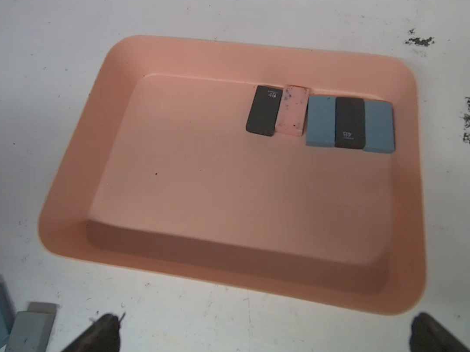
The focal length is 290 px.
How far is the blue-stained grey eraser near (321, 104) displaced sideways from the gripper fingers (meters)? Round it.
Right by 0.05 meters
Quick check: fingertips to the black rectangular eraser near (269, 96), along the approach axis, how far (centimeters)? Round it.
About 21 centimeters
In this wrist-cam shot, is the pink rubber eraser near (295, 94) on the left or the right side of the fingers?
Right
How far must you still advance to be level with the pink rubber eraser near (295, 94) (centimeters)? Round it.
About 21 centimeters
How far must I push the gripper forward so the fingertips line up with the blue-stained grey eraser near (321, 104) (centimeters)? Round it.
About 20 centimeters
